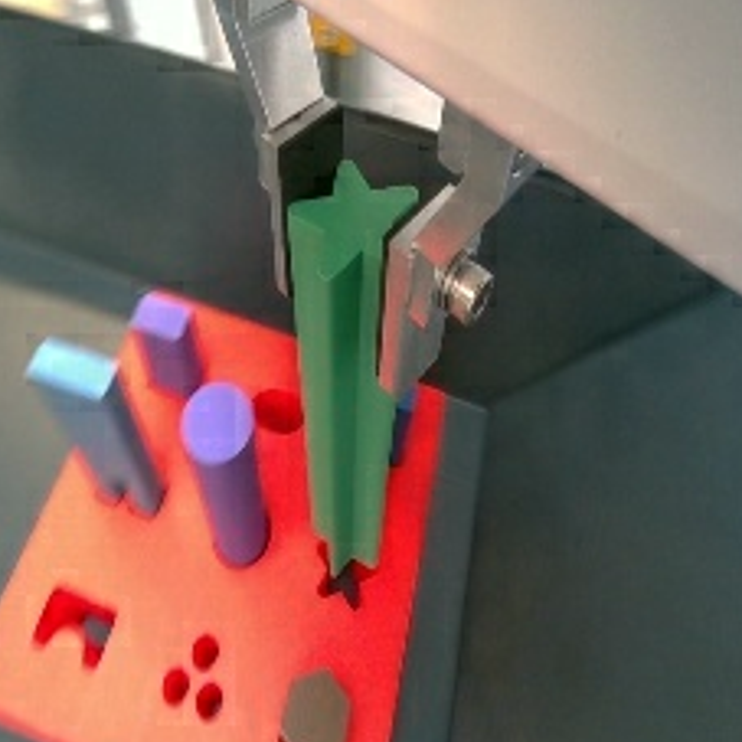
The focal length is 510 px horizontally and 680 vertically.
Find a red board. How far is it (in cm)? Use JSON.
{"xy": [161, 583], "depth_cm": 30.2}
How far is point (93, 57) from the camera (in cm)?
35.6
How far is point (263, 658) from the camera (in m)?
0.287
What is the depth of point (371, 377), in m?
0.155
